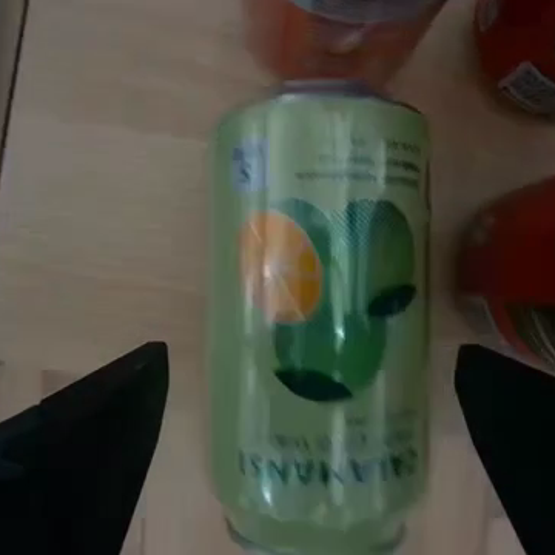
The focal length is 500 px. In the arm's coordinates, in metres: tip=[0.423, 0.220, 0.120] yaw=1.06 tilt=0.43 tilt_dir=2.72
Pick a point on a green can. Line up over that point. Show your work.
Green can: pixel (319, 293)
Where the gripper would land: (317, 365)
Error right in the picture ~ 0.001 m
Error up in the picture ~ 0.017 m
Picture right, in the arm's axes = (cos(yaw), sin(yaw)) = (cos(1.06), sin(1.06)) = (0.489, 0.872)
Picture up, in the arm's axes = (-sin(yaw), cos(yaw)) = (-0.872, 0.489)
Move = error right * picture right + error up * picture up = 0.001 * (0.489, 0.872) + 0.017 * (-0.872, 0.489) = (-0.014, 0.009) m
New position = tip + move = (0.423, 0.220) + (-0.014, 0.009) = (0.409, 0.229) m
Length of the move = sqrt((-0.014)**2 + 0.009**2) = 0.017 m
Lined up before moving (within 0.02 m)? 0.017 < 0.02, so yes
